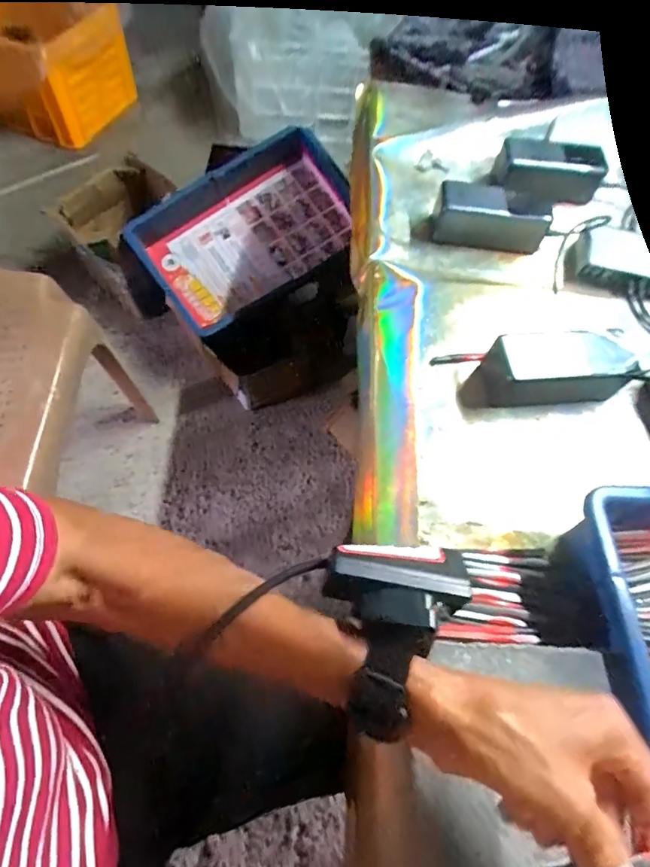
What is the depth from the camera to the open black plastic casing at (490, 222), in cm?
55.2
